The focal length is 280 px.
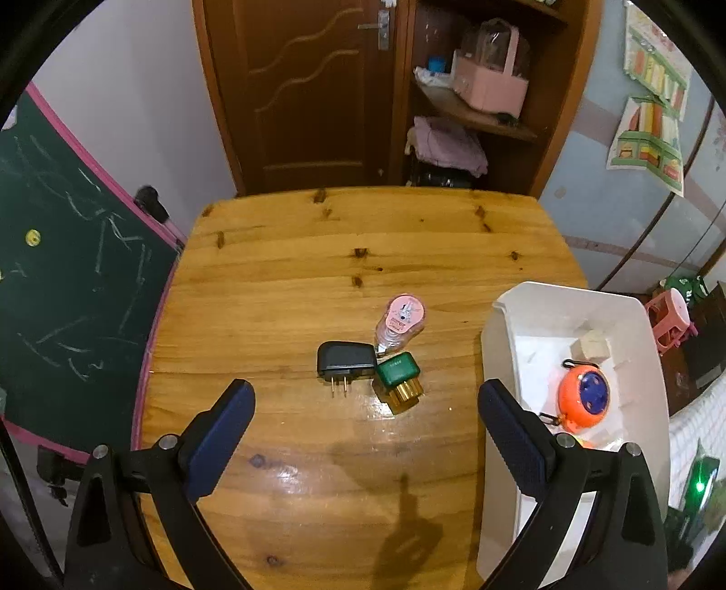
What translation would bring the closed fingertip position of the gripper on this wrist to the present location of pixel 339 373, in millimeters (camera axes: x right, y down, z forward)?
(-24, 33, 133)

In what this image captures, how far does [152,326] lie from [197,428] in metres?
0.526

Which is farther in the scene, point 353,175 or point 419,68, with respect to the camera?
point 353,175

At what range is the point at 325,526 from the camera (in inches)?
7.90

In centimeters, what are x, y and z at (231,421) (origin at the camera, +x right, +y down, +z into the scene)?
(-4.6, 4.2, 8.4)

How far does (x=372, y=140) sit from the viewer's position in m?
1.187

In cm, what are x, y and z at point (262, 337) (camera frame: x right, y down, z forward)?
(-11.7, 4.0, 30.6)

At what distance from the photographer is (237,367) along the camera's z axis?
11.23 inches

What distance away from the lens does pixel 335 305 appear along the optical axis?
33.0 centimetres

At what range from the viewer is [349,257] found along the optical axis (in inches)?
14.55

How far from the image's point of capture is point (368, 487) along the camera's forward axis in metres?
0.224

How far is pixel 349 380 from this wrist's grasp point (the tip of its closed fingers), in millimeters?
159

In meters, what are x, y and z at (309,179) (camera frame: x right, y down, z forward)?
(-0.291, -0.659, 1.379)

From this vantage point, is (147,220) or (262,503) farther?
(147,220)

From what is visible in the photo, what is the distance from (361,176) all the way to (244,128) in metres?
0.666

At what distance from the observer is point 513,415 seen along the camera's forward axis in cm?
7.8

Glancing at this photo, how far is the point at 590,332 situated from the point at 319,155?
135.3 centimetres

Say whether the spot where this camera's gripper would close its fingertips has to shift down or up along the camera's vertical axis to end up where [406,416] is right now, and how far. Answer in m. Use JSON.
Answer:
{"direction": "down", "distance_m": 0.080}

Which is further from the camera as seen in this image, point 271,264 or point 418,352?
point 271,264

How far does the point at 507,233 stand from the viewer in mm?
405

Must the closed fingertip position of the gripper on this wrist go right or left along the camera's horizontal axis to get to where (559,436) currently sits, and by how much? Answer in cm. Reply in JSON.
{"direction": "right", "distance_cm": 6.1}

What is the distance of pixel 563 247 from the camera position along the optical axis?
39.8 cm

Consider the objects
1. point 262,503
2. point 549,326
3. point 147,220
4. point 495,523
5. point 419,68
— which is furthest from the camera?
point 419,68

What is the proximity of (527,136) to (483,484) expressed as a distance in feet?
2.707

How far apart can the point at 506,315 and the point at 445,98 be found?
82.0 cm

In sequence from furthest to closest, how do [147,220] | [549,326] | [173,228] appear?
[173,228] > [147,220] > [549,326]

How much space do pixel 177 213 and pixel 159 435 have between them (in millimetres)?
941
